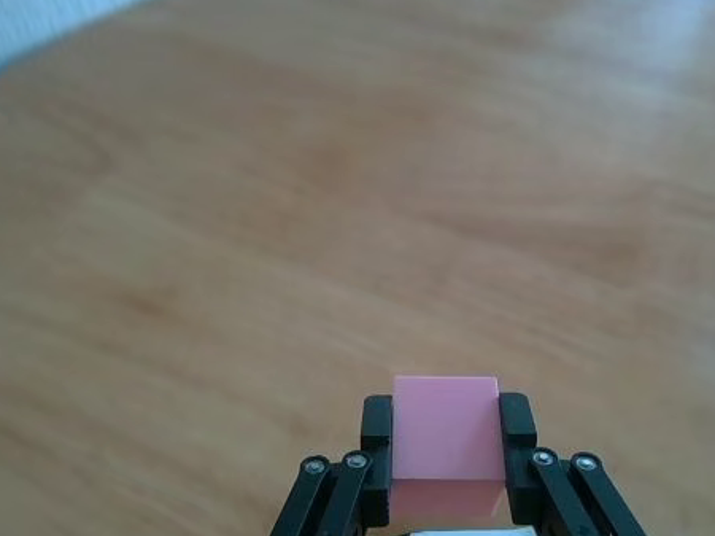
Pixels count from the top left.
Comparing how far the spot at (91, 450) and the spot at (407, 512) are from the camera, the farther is the spot at (91, 450).
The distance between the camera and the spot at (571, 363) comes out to 9 inches.
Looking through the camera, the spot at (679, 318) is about 9 inches away.
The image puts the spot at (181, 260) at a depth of 11 inches.
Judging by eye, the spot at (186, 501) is 8 inches from the camera.
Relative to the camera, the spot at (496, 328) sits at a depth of 9 inches.
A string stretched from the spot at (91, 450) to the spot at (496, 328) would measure 6 inches.
